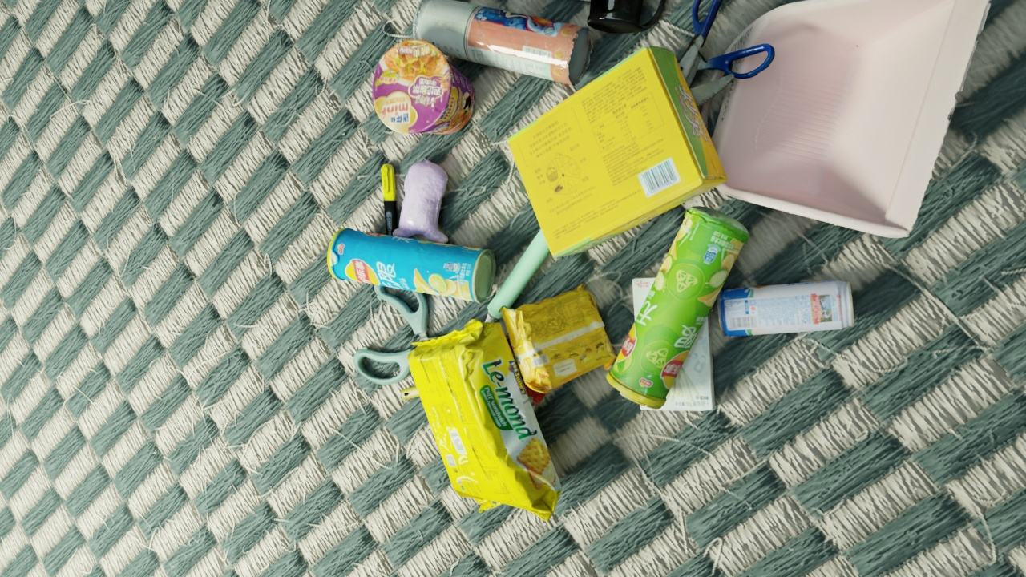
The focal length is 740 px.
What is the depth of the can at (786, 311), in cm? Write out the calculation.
Opposite edges: (719, 314), (853, 304)
Real size parallel to the image plane ~ 14.5 cm
Size in pixels = sqrt((853 - 719)**2 + (314 - 304)**2) = 134 px
Depth = focal length * real size / size in pixels = 740 * 14.5 / 134 = 80.1 cm
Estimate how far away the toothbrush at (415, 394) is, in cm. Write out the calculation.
Opposite edges: (400, 391), (514, 366)
Real size parallel to the image plane ~ 15.4 cm
Size in pixels = sqrt((514 - 400)**2 + (391 - 366)**2) = 117 px
Depth = focal length * real size / size in pixels = 740 * 15.4 / 117 = 97.4 cm
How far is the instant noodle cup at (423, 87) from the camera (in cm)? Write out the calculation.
Opposite edges: (371, 88), (473, 88)
Real size parallel to the image plane ~ 12.8 cm
Size in pixels = 473 - 371 = 102 px
Depth = focal length * real size / size in pixels = 740 * 12.8 / 102 = 92.9 cm
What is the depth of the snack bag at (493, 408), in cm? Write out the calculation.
Opposite edges: (470, 320), (544, 520)
Real size parallel to the image plane ~ 25.8 cm
Size in pixels = sqrt((544 - 470)**2 + (520 - 320)**2) = 213 px
Depth = focal length * real size / size in pixels = 740 * 25.8 / 213 = 89.6 cm
